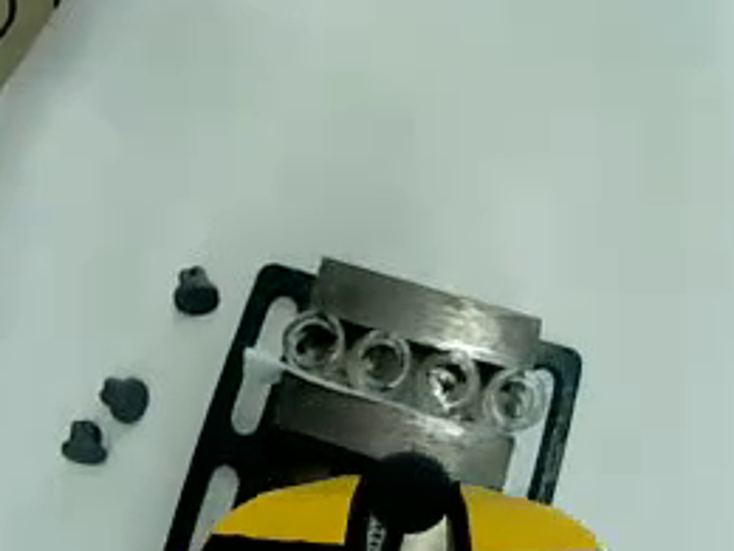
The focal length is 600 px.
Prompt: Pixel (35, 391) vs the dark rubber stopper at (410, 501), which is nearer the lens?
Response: the dark rubber stopper at (410, 501)

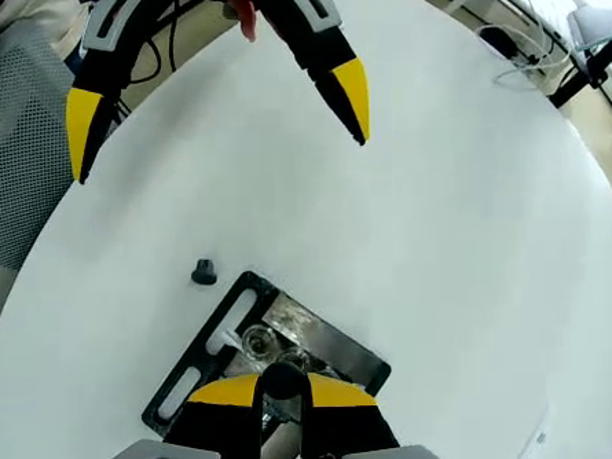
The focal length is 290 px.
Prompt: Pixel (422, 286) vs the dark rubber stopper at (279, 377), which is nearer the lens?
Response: the dark rubber stopper at (279, 377)

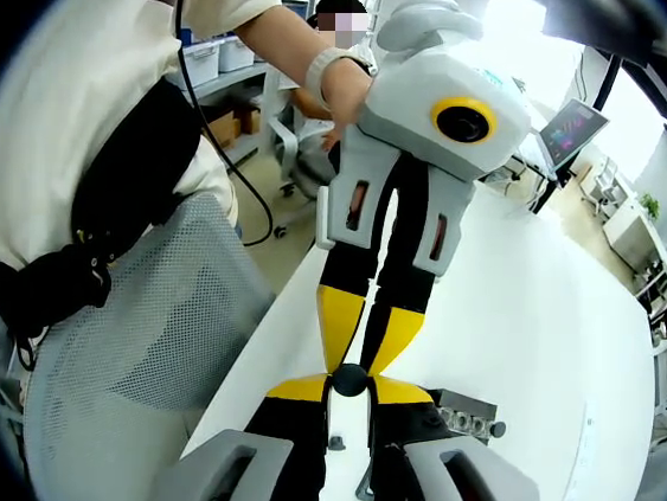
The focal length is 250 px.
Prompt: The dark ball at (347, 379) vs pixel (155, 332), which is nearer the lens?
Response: the dark ball at (347, 379)

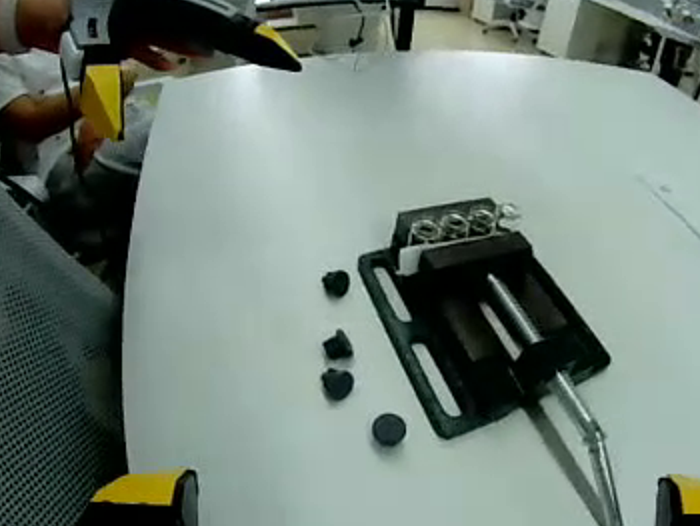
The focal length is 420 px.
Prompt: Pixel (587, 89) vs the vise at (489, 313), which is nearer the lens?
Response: the vise at (489, 313)

